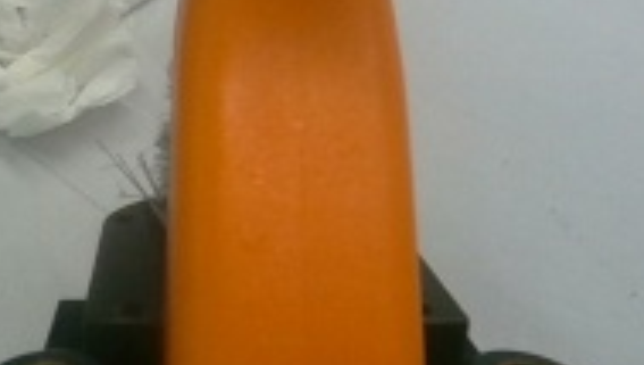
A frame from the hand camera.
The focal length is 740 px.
Q1. Find the depth of point (533, 185).
A. 41 cm B. 8 cm C. 24 cm D. 14 cm
A1. C

Q2. camera to point (502, 155) distance pls
A. 37 cm B. 25 cm
A2. B

Q3. Estimate, in the real 3D scene, the distance from point (277, 288) to point (49, 206).
A. 17 cm B. 12 cm C. 8 cm
A3. A

Q4. In terms of depth, which comes first from the camera: point (277, 288) or point (49, 206)?
A. point (49, 206) B. point (277, 288)
A4. B

